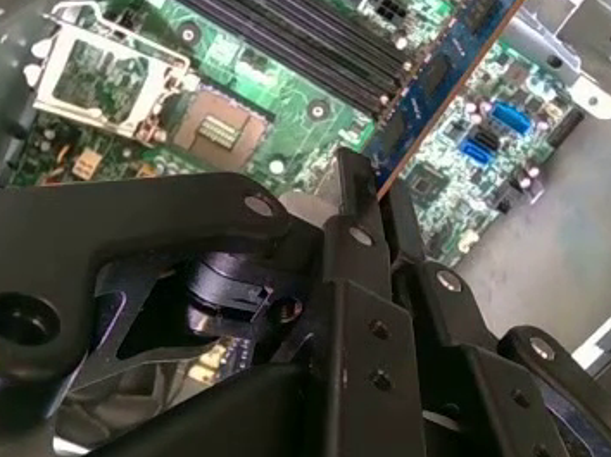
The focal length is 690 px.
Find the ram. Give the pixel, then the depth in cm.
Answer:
[463,59], 14.3 cm

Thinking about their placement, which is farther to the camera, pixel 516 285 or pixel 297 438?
pixel 516 285

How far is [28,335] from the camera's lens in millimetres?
73

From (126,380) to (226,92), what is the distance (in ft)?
0.496

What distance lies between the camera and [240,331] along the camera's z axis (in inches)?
4.38

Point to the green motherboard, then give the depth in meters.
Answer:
[283,126], 0.361 meters

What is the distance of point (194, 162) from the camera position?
0.374m

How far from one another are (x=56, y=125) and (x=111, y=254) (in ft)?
0.992

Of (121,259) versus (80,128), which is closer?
(121,259)

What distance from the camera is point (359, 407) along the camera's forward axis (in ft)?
0.248

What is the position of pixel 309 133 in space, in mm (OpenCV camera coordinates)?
(3, -50, 363)

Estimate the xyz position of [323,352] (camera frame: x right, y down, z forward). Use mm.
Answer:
(2, 16, 86)

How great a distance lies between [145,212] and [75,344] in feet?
0.098

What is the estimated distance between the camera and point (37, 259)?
0.258 feet

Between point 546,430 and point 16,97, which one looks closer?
point 546,430

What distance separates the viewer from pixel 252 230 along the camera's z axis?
0.112 metres

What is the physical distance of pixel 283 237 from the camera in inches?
4.58

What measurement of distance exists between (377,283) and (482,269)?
28.0 cm

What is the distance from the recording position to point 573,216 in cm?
32.5
